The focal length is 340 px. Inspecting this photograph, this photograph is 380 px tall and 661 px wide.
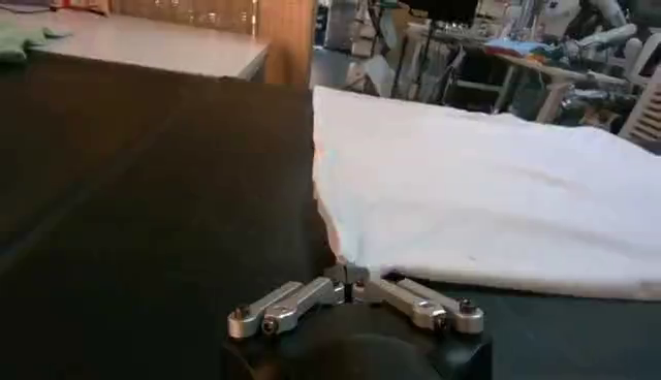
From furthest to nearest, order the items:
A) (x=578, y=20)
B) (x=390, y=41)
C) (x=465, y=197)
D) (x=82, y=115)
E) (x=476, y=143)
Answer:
(x=390, y=41)
(x=578, y=20)
(x=476, y=143)
(x=82, y=115)
(x=465, y=197)

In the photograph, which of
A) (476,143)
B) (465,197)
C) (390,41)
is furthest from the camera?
(390,41)

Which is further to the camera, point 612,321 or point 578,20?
point 578,20

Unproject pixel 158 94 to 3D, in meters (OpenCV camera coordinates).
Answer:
(-0.251, -0.142, 0.502)

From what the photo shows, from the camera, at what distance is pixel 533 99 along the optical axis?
2.902m

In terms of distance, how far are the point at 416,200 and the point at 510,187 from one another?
0.132 metres

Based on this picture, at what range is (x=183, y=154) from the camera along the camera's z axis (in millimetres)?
361

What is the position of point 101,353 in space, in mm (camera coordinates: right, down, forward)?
(-114, 82, 170)

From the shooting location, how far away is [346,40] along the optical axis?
6030 mm

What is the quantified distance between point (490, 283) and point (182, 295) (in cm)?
20.3

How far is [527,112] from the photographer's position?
290.5cm

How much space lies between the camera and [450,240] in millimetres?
266

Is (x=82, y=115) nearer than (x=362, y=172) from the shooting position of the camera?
No

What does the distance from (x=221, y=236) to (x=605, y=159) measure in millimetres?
563

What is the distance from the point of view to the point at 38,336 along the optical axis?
0.174 metres

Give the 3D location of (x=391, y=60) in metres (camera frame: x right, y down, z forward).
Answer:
(0.719, -1.461, 3.830)

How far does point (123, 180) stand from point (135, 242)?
0.300ft

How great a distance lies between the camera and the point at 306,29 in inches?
38.76

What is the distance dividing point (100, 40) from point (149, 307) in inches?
30.57

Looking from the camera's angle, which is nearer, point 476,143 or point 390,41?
point 476,143

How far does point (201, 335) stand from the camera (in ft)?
0.613

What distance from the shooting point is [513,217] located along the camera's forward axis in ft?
1.029

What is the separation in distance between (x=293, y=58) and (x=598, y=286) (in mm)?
1000
